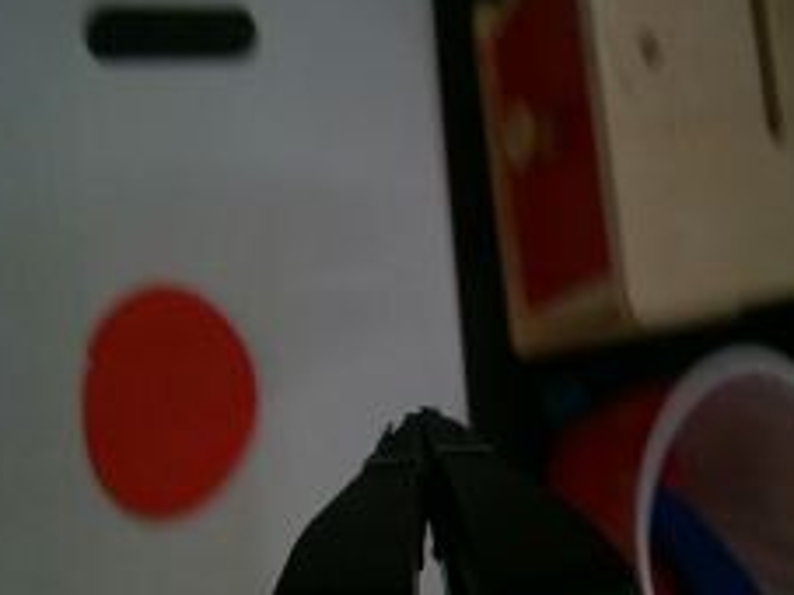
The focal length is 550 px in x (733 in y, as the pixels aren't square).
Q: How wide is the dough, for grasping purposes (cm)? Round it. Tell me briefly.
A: roughly 8 cm
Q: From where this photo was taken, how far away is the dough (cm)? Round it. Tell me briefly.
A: Looks like 26 cm.
